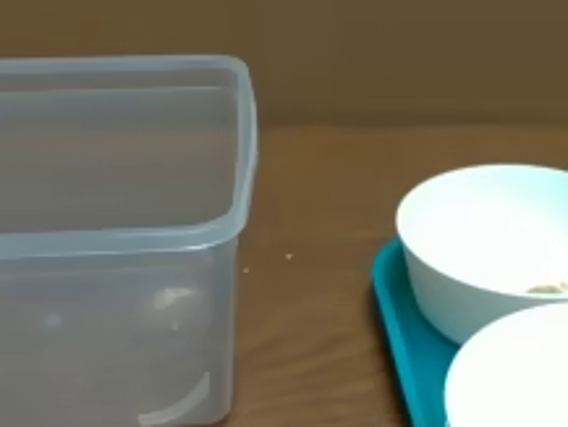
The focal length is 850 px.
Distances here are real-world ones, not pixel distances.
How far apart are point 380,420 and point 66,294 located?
0.456 ft

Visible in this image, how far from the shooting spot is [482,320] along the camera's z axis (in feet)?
1.16

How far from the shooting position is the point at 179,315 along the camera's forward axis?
311mm

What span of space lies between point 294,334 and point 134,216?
124 millimetres

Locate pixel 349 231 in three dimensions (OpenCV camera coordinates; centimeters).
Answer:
(3.8, 1.1, 48.7)

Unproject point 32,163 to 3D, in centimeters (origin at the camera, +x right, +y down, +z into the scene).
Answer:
(-13.1, -2.6, 45.6)

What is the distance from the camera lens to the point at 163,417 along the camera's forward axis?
34.4cm

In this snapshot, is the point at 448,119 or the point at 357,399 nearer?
the point at 357,399

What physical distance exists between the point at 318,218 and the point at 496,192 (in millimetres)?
112

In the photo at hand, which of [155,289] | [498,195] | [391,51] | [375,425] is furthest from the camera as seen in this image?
[391,51]

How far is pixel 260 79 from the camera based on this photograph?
606 mm

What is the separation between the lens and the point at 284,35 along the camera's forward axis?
0.59 meters

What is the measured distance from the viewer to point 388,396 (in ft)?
1.19

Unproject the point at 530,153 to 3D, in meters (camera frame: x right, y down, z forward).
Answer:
(0.168, -0.041, 0.571)

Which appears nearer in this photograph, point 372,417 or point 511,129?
point 372,417

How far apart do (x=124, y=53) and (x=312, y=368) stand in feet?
1.01

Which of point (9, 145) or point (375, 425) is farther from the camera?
point (9, 145)

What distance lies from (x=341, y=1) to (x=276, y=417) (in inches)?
12.63

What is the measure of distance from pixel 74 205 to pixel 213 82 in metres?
0.11

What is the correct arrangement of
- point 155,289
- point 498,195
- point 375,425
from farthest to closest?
point 498,195
point 375,425
point 155,289

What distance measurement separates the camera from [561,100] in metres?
0.60

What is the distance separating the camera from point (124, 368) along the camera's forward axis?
32.5 centimetres

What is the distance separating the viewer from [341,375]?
0.38 meters
